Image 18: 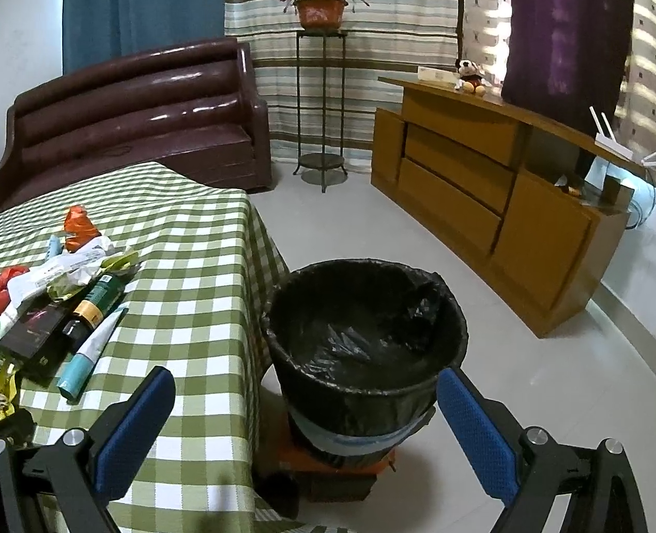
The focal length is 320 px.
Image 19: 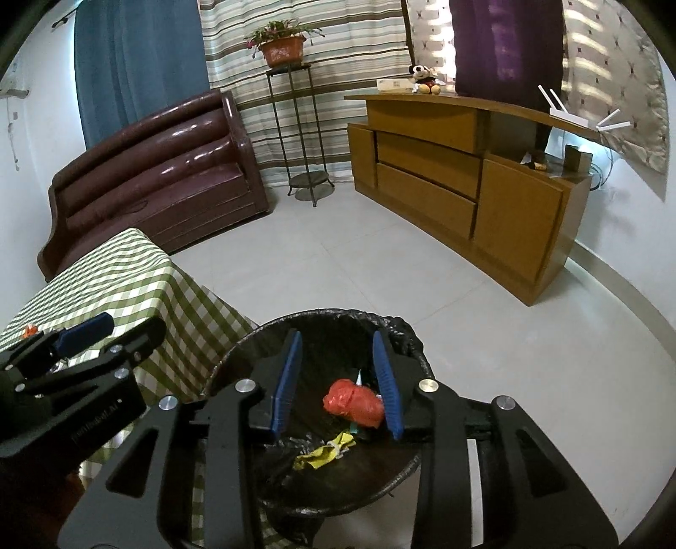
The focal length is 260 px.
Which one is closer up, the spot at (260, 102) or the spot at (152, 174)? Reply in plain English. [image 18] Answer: Of the spot at (260, 102) and the spot at (152, 174), the shallower in depth is the spot at (152, 174).
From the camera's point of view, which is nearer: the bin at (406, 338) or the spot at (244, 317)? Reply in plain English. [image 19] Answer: From the camera's viewpoint, the closer of the bin at (406, 338) and the spot at (244, 317) is the bin at (406, 338).
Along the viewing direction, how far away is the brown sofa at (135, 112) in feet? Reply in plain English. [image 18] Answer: Looking through the camera, the brown sofa at (135, 112) is about 5.3 feet away.
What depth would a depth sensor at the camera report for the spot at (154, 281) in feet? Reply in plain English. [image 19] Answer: The camera depth at the spot at (154, 281) is 0.8 feet.
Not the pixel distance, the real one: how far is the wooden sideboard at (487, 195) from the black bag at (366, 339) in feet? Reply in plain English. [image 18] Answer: The actual distance between the wooden sideboard at (487, 195) and the black bag at (366, 339) is close to 2.9 feet.
